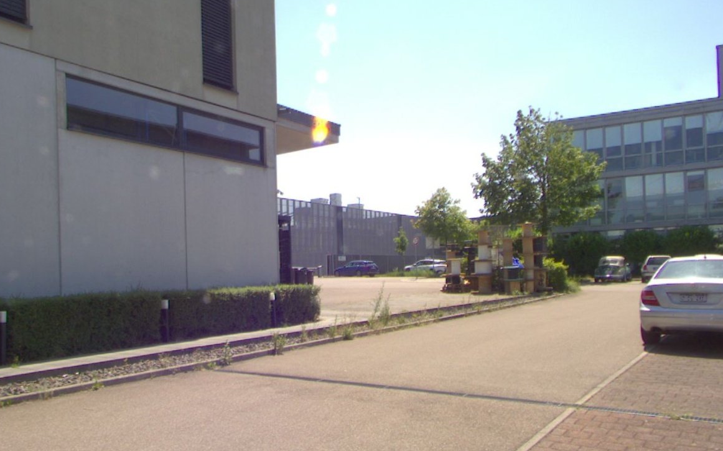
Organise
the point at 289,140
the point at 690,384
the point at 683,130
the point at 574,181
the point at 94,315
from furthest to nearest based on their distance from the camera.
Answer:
the point at 683,130, the point at 574,181, the point at 289,140, the point at 94,315, the point at 690,384

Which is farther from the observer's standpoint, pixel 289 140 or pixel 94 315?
pixel 289 140

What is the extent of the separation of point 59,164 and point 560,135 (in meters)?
35.7

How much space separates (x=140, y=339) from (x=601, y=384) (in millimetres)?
7063

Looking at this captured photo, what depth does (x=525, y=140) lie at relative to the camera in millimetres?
40418

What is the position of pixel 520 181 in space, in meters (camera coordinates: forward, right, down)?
(36.85, 9.04, -2.37)

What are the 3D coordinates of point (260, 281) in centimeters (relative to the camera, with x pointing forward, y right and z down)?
(1437, -242, 129)

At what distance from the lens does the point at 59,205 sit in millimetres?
10052

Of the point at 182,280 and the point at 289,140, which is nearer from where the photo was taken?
the point at 182,280

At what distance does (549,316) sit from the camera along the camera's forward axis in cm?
1728

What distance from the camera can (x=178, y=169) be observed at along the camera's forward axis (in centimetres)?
1245

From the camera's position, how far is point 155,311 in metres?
10.1

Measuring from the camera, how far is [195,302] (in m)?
10.9

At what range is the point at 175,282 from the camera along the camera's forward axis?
12.1 m

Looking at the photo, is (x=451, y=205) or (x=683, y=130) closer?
(x=683, y=130)

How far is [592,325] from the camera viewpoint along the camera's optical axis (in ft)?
47.8

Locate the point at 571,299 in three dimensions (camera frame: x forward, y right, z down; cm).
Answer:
(2503, 815, 283)

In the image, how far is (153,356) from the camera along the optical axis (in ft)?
29.0

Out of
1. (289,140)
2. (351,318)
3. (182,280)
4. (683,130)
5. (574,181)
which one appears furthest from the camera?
(683,130)

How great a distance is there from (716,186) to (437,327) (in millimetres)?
35877

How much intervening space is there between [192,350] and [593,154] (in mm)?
34644

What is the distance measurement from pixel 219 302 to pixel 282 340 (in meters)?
1.59

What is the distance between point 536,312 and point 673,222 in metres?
30.2
